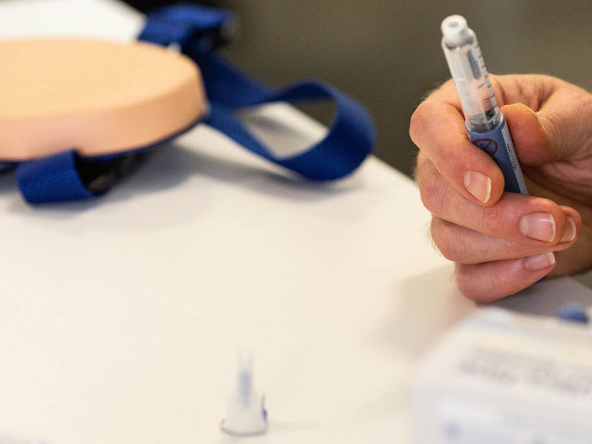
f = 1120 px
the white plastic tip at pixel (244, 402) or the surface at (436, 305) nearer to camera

The white plastic tip at pixel (244, 402).

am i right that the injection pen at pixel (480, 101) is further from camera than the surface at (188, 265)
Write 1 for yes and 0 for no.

0

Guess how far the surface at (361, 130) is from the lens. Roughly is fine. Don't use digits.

Seven hundred thirty-one millimetres.

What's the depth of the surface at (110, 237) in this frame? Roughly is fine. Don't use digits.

Six hundred forty-nine millimetres.

